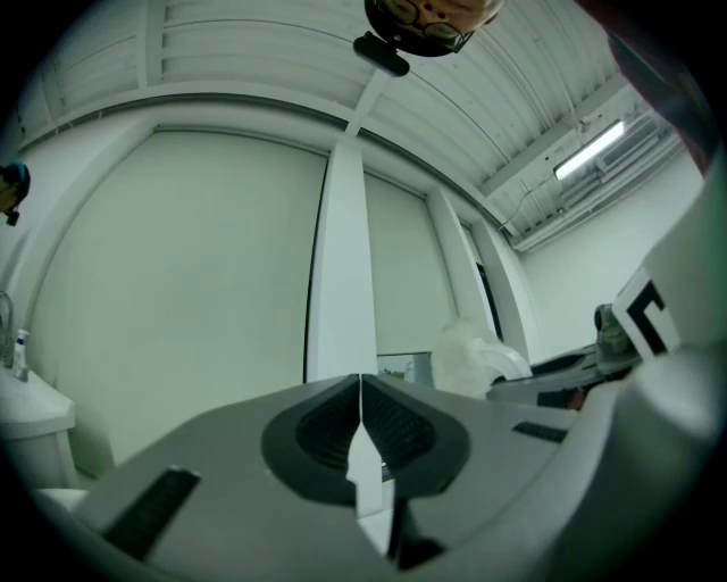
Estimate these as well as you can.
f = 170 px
The spot at (468, 235) nearer to the lens than the spot at (523, 313)?
a) No
b) Yes
-> a
The spot at (485, 173) and the spot at (358, 267): which of them is farther from the lens?
a) the spot at (485, 173)
b) the spot at (358, 267)
-> a
Which of these two is further from the camera: the spot at (286, 189), the spot at (412, 246)?
a) the spot at (286, 189)
b) the spot at (412, 246)
-> b
Where along the depth axis is the spot at (243, 205), counting from the camera?
a) 34.8 cm
b) 68.8 cm
c) 17.6 cm
d) 8.9 cm
-> b
